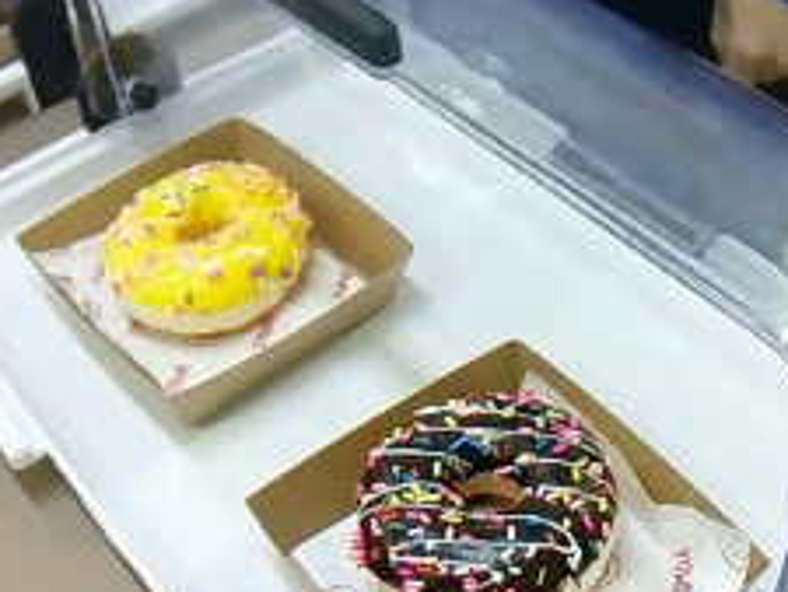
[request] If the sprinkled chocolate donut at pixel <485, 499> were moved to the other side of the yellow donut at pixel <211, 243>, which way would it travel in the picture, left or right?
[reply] left
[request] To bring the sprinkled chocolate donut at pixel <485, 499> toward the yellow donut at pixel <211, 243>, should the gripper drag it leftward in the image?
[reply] yes
